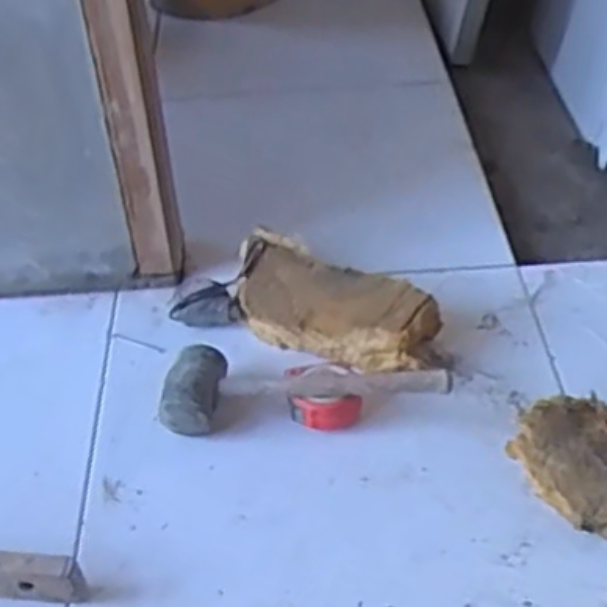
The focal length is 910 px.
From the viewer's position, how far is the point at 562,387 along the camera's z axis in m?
0.99

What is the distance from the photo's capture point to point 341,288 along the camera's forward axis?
40.69 inches

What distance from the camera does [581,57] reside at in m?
1.53

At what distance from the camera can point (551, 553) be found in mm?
818

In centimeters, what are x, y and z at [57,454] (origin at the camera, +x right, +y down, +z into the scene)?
(-35.2, 21.6, 128.0)

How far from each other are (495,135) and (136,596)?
3.188ft

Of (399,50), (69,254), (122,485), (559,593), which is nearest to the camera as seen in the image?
(559,593)

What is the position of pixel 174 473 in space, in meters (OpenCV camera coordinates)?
(-0.132, 0.174, 0.918)

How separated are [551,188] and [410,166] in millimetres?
206

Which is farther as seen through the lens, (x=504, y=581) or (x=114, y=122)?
(x=114, y=122)

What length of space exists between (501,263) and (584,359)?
0.632 feet

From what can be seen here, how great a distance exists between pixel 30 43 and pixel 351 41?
32.61 inches

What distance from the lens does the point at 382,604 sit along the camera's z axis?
78.4 cm

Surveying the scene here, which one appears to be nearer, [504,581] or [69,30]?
[504,581]

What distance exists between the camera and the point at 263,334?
1.06 meters

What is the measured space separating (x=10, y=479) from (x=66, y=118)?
50.9cm

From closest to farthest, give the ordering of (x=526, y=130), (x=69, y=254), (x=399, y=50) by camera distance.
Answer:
(x=69, y=254) < (x=526, y=130) < (x=399, y=50)

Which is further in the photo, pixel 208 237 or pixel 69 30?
pixel 208 237

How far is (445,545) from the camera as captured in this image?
0.83 meters

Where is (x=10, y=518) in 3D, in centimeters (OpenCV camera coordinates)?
(-40.7, 29.9, 123.6)

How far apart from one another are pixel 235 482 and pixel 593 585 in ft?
1.16

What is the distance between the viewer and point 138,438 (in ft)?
3.11

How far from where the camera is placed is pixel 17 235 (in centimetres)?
113.1
